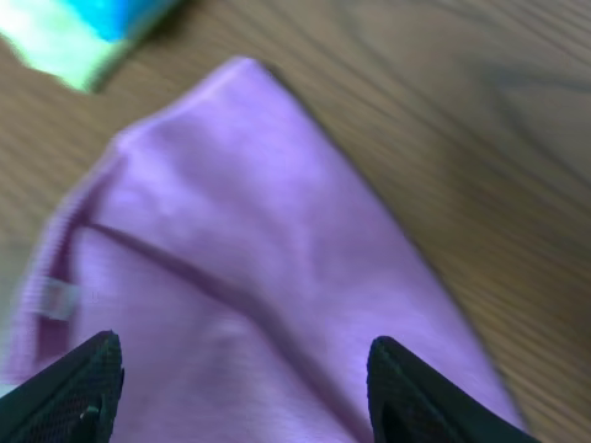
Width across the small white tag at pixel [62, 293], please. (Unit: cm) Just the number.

2.1

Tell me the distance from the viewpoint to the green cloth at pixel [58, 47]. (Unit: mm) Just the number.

231

